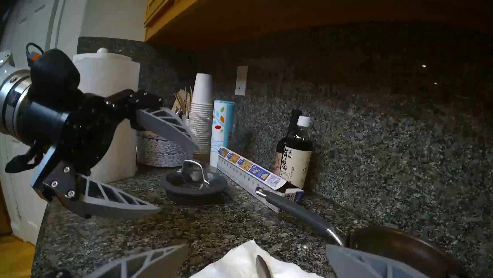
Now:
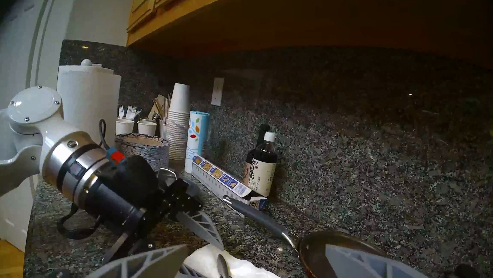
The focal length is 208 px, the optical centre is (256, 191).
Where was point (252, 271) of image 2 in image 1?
[300, 276]
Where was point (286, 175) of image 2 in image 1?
[321, 165]
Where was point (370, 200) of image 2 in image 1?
[423, 189]
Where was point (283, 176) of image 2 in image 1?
[318, 166]
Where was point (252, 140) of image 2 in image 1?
[281, 129]
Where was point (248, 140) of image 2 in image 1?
[277, 129]
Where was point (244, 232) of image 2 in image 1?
[280, 229]
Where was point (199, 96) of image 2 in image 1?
[221, 87]
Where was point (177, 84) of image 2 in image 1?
[198, 75]
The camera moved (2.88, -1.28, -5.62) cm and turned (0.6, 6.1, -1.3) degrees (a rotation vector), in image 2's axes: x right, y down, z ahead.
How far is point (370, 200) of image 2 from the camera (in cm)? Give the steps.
Match in image 1: (423, 189)
Lens distortion: too large to triangulate
Depth ≈ 47.2 cm
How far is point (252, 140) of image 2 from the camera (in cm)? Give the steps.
Match in image 1: (281, 129)
Lens distortion: small
With the camera's turn undone = (281, 129) rotated by (-0.6, -6.1, 1.3) degrees = (260, 132)
Disparity in x = 260 − 252 = 8 px, too small to triangulate
Depth ≈ 73.3 cm
